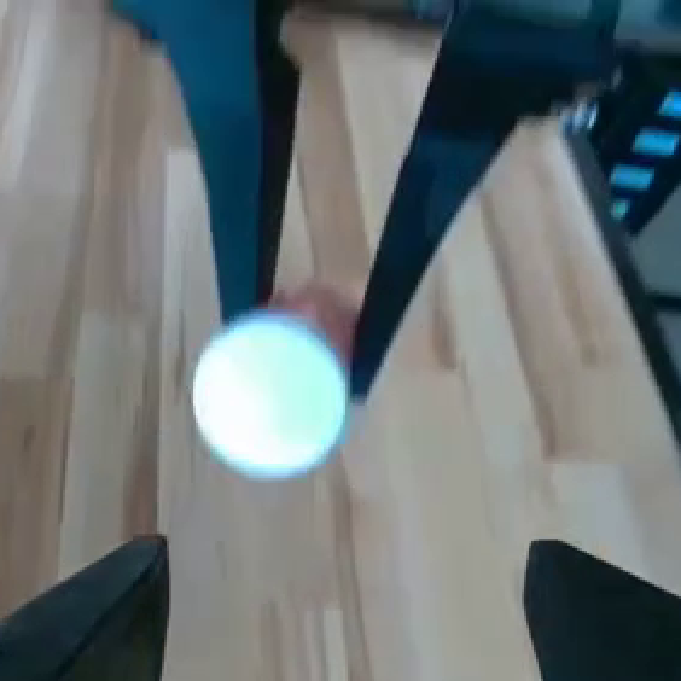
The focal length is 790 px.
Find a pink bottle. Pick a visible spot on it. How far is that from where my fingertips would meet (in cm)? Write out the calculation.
Where the fingertips would meet: pixel (365, 578), depth ≈ 11.0 cm
Pink bottle: pixel (274, 394), depth ≈ 13.3 cm
Ahead = object depth − fingertip depth = 13.3 − 11.0 = 2.3 cm
Right of the fingertips ≈ -1.3 cm
Down from the fingertips ≈ -2.7 cm
Total distance = √(ahead² + right² + down²) = √(2.3² + (-1.3)² + (-2.7)²) = 3.8 cm
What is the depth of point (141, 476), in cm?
39.0
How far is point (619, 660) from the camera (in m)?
0.082
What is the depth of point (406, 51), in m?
0.645
